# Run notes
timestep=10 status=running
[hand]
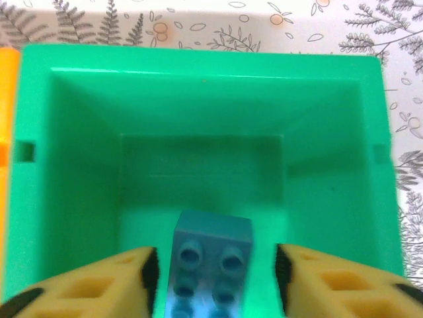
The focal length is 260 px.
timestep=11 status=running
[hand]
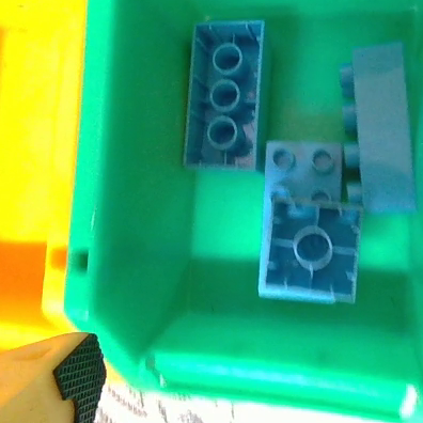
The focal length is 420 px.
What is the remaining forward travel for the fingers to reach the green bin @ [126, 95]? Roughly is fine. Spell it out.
seven centimetres
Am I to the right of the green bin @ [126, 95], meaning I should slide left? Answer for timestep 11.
yes
